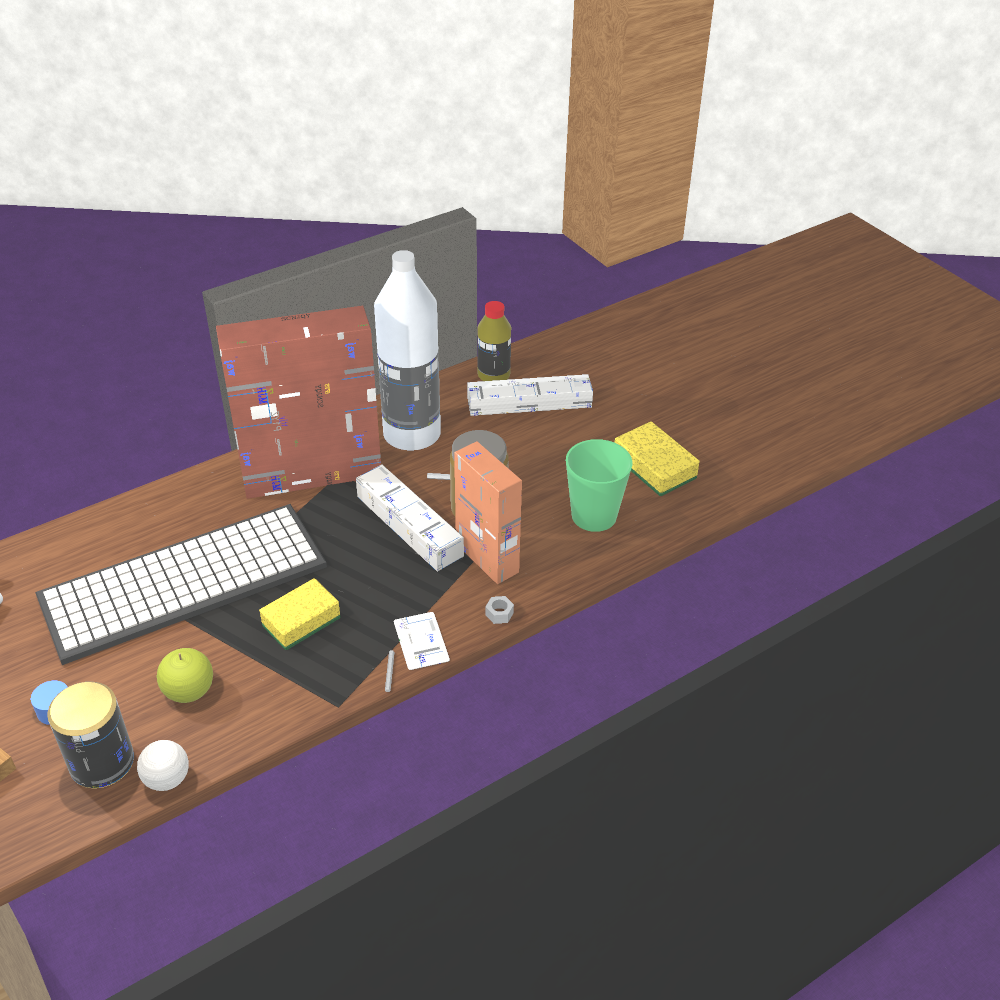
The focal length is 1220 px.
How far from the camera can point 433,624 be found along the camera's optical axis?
158.1 cm

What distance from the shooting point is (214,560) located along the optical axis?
163.8 cm

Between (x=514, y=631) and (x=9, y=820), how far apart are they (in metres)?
0.636

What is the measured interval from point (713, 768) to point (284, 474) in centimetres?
74.8

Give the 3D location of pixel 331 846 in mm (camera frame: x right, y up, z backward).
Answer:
(-331, -681, -2392)

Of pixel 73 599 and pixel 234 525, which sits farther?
pixel 234 525

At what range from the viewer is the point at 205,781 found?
4.615 feet

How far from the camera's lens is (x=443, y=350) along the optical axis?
3191mm

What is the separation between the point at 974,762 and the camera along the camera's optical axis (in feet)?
6.396

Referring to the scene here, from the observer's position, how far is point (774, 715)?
4.466 feet

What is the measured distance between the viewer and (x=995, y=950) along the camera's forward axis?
225.1cm

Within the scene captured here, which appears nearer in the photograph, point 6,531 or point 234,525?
point 234,525

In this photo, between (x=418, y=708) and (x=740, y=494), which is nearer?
(x=740, y=494)

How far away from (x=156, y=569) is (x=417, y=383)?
1.464ft

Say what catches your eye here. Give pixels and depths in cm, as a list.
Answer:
- box (410, 517): 167.1 cm

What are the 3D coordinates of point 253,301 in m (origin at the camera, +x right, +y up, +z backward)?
(-0.559, 0.450, -2.758)

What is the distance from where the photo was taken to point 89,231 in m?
4.041

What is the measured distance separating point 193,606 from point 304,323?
399mm
